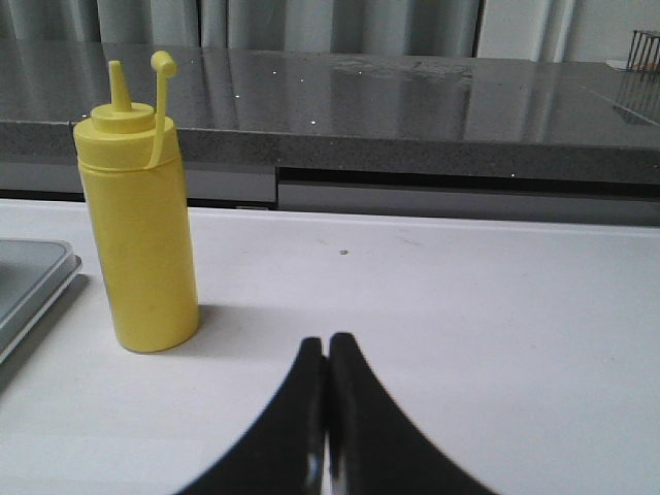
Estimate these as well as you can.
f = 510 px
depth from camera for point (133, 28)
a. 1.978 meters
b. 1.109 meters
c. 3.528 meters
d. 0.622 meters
b. 1.109 meters
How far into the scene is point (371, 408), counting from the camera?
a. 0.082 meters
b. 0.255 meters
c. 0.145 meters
a. 0.082 meters
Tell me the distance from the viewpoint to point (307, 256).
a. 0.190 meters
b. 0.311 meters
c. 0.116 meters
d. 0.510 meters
d. 0.510 meters
